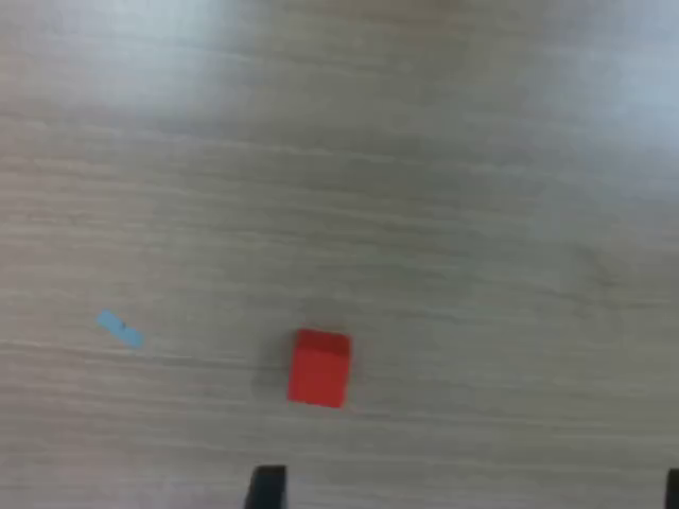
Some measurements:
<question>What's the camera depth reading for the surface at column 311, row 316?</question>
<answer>30.5 centimeters.</answer>
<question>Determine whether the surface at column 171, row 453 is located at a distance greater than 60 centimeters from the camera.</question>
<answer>No.</answer>
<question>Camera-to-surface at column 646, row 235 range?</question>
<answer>30.3 centimeters.</answer>
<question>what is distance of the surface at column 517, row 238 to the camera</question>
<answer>30.1 centimeters.</answer>
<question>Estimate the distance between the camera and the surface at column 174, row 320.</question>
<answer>30.3 centimeters.</answer>
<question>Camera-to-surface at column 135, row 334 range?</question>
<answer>30.4 centimeters.</answer>
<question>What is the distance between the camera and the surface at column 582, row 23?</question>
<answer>28.4 centimeters.</answer>
